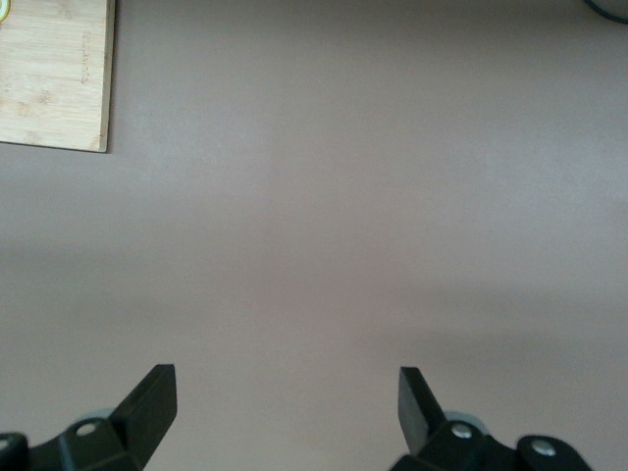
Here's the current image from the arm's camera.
(1) How far is it from the point at <341, 248> over to the point at <276, 324>, in inches?
Solution: 5.6
(2) In three-dimensional space, how far apart are the point at <485, 232> and the point at <212, 431>, in inches?
Solution: 19.1
(3) I'd like the distance from the camera to the point at <212, 431>. Give it in inches.
Solution: 21.9
(4) I'd like the distance from the camera to the point at <347, 88>. Give it in inches.
Solution: 19.9
